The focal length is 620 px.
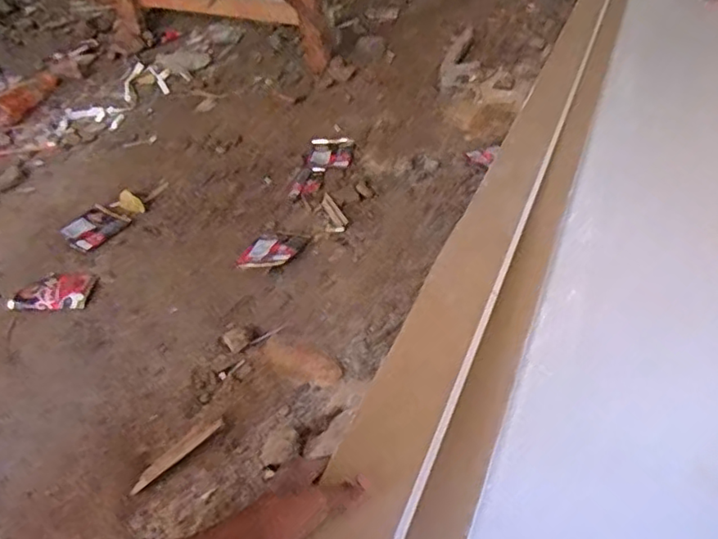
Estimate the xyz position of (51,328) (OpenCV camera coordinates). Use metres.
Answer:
(-0.427, 0.082, 0.862)

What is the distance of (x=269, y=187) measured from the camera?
1.127 m

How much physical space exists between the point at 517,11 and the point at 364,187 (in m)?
0.868

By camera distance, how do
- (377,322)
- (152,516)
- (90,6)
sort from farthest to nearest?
(90,6) > (377,322) > (152,516)

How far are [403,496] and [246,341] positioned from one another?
35.9 centimetres

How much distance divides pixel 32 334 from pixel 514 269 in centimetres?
66.5

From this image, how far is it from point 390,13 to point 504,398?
1361 mm

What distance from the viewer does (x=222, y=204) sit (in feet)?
3.612

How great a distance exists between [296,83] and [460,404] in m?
1.047

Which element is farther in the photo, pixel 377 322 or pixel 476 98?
pixel 476 98

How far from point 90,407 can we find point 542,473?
1.757 ft

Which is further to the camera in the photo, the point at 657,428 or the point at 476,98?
the point at 476,98

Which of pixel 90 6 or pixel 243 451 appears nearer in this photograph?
pixel 243 451

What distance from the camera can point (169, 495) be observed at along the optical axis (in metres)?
0.665

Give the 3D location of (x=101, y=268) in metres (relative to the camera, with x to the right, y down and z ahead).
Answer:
(-0.394, -0.002, 0.943)

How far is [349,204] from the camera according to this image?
1091 mm

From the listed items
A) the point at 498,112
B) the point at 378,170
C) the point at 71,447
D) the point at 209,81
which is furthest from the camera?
the point at 209,81

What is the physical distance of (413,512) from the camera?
1.837 ft

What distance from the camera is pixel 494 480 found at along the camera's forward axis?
2.047 ft

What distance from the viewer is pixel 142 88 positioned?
1449mm

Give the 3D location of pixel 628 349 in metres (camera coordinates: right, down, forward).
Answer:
(0.329, 0.097, 0.753)

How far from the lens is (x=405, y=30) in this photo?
1.635 m

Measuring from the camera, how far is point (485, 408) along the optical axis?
0.659 m
